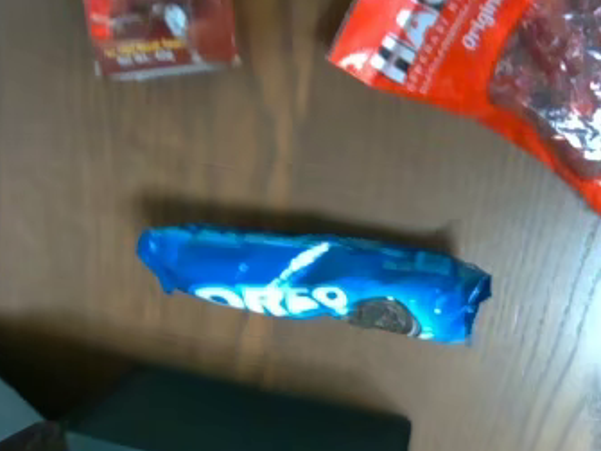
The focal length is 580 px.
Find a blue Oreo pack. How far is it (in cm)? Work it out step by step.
Position in the image: (399, 290)
Edge pixels: (139, 250), (480, 303)
Size in the image = √((480 − 139)² + (303 − 250)²) = 345 px
Actual size ≈ 17.6 cm
Distance = focal length × actual size / size in the image = 580 × 17.6 / 345 = 29.6 cm
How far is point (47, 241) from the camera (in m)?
0.366
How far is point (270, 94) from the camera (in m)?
0.312
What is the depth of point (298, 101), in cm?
31.0
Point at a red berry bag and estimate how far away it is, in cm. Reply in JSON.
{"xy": [567, 45], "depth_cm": 24.8}
